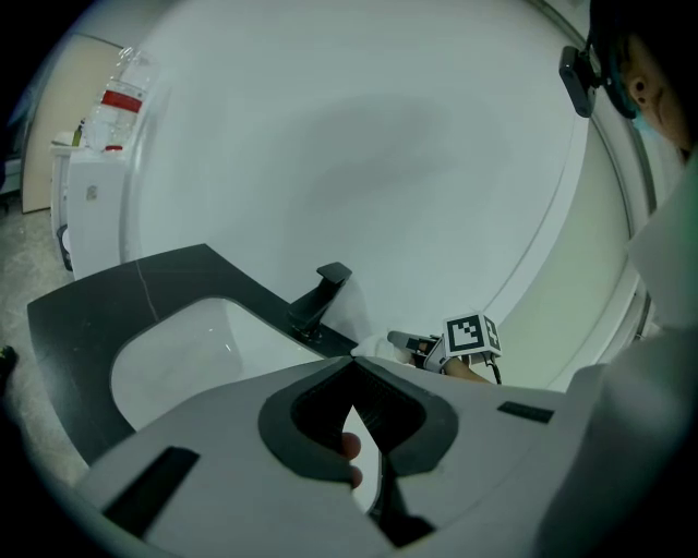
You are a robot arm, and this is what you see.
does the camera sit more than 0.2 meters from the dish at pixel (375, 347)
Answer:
yes
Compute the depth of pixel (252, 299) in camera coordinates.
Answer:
approximately 35.8 centimeters
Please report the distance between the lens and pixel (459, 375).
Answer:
approximately 21.3 centimeters
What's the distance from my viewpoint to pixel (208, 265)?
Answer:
approximately 34.7 centimeters
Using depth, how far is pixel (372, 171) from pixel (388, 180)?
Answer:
approximately 3.8 centimeters
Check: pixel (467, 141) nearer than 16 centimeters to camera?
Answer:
no
